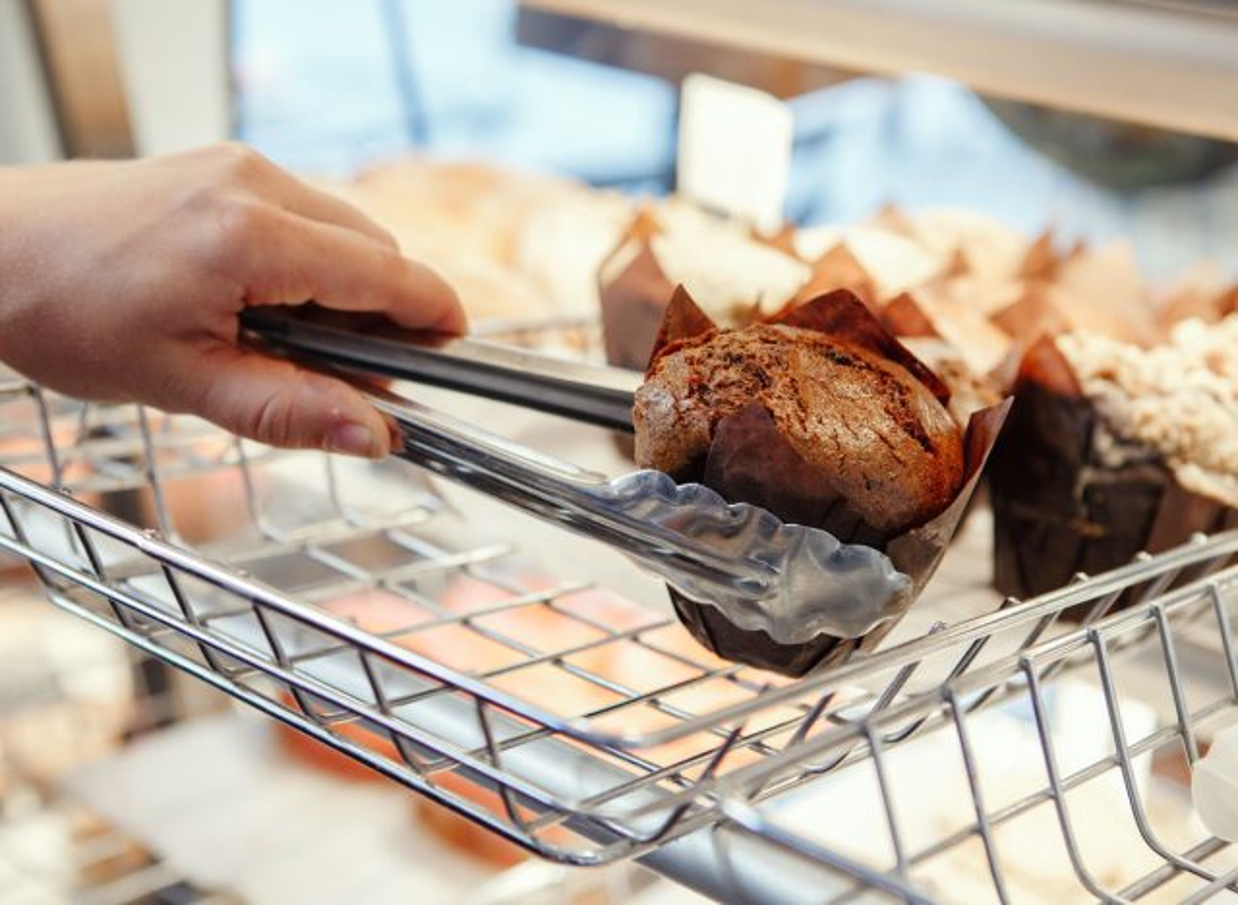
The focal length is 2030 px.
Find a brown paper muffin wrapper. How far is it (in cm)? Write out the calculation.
Pixel: (811, 496)
Opposite edges: (788, 673), (850, 294)
Apparent span = √((850 - 788)² + (673 - 294)²) = 384 px
Physical span ≈ 9.0 cm
Depth = focal length · physical span / apparent span = 2030 · 9.0 / 384 = 47.6 cm
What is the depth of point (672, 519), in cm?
44.1
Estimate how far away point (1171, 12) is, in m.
0.619
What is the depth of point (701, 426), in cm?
47.5
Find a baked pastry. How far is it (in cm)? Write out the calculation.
Pixel: (811, 443)
Opposite edges: (660, 335), (943, 544)
Apparent span = √((943 - 660)² + (544 - 335)²) = 352 px
Physical span ≈ 8.3 cm
Depth = focal length · physical span / apparent span = 2030 · 8.3 / 352 = 47.9 cm
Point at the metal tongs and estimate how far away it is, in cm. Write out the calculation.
Pixel: (596, 503)
Opposite edges: (248, 312), (881, 619)
Apparent span = √((881 - 248)² + (619 - 312)²) = 704 px
Physical span ≈ 15.7 cm
Depth = focal length · physical span / apparent span = 2030 · 15.7 / 704 = 45.3 cm
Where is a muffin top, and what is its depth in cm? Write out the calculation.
Pixel: (807, 412)
Opposite edges: (648, 374), (962, 459)
Apparent span = √((962 - 648)² + (459 - 374)²) = 325 px
Physical span ≈ 7.7 cm
Depth = focal length · physical span / apparent span = 2030 · 7.7 / 325 = 48.1 cm
